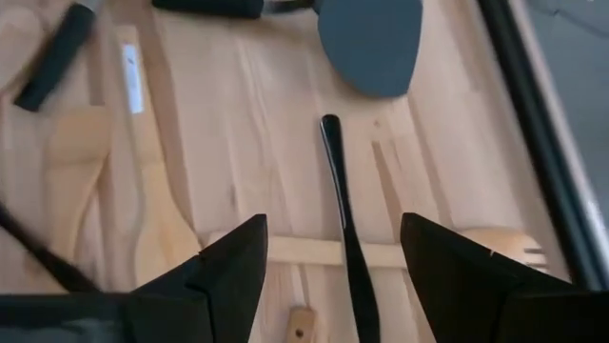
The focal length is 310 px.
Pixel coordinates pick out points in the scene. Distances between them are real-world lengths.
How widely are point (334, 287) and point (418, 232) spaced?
202mm

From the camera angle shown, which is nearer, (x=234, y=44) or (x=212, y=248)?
(x=212, y=248)

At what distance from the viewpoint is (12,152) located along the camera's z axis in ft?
0.993

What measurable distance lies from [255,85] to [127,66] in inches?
5.17

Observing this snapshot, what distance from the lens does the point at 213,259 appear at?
0.231 feet

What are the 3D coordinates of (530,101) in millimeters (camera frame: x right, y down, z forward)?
(206, -66, 285)

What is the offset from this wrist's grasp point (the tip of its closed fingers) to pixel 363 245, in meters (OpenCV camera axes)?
(0.038, 0.048, 0.168)

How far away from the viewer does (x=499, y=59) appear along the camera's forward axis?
0.304 metres

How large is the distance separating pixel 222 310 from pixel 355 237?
0.224 m

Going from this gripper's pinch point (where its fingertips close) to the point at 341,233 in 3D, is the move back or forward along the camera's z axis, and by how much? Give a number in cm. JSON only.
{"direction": "forward", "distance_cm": 17.2}

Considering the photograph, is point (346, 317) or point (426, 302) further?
point (346, 317)

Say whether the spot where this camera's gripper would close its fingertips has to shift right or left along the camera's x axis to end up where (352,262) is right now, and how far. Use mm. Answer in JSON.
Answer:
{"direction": "right", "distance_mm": 27}

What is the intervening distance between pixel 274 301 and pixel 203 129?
176 millimetres

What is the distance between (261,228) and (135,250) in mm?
247

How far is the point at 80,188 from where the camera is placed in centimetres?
29.1

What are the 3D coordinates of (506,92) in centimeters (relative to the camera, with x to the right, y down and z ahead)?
(19.3, -7.7, 29.9)

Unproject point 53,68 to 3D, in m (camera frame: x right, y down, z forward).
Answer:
(-0.257, -0.104, 0.306)

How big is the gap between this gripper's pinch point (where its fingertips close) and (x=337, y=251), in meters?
0.177

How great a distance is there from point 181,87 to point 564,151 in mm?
367

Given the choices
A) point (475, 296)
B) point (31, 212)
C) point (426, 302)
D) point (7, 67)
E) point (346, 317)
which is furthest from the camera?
point (7, 67)

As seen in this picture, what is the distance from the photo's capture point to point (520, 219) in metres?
0.279

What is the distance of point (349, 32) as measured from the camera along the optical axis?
0.282 metres

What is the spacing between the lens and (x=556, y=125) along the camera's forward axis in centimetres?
27.9

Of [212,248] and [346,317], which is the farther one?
[346,317]

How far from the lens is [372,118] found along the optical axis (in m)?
0.299

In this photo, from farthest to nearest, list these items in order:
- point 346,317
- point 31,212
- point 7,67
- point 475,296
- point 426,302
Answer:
point 7,67 > point 31,212 > point 346,317 > point 426,302 > point 475,296

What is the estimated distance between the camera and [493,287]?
0.200 ft
